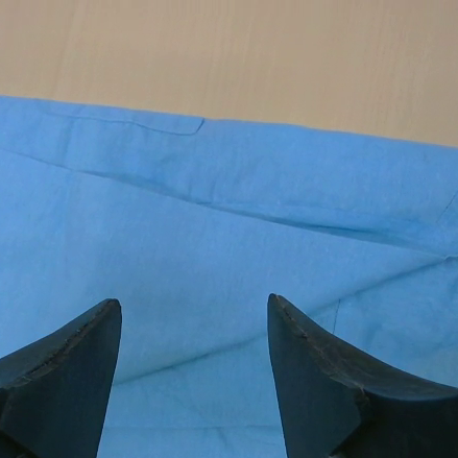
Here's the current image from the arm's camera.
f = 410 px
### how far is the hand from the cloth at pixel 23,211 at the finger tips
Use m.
about 0.194 meters

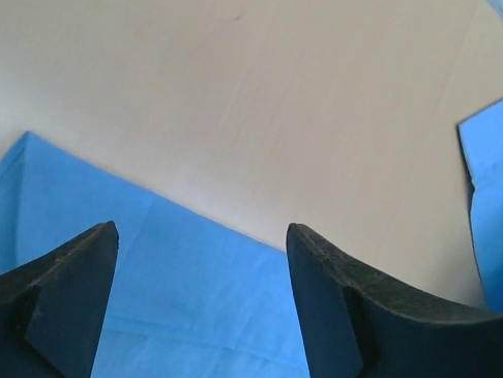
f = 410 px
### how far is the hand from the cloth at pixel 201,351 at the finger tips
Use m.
about 0.162 meters

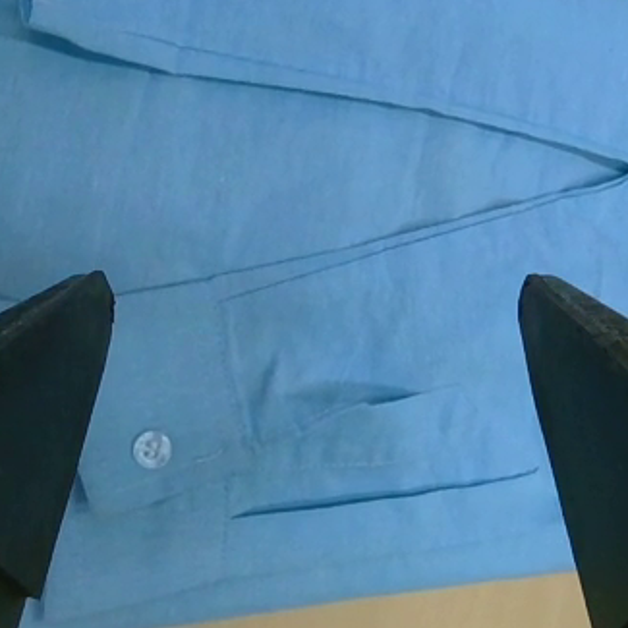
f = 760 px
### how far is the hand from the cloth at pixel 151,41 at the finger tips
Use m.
about 0.115 meters

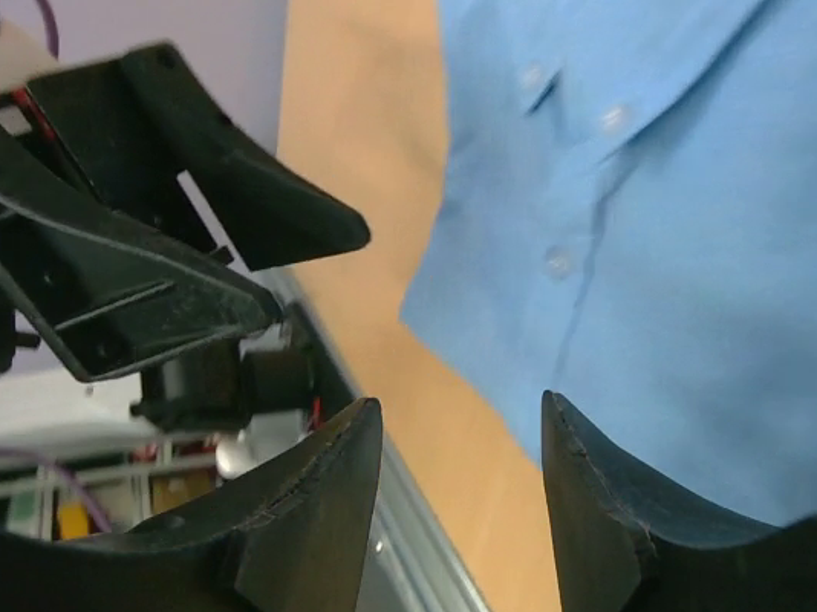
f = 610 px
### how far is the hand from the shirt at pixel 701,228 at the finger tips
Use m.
about 0.080 meters

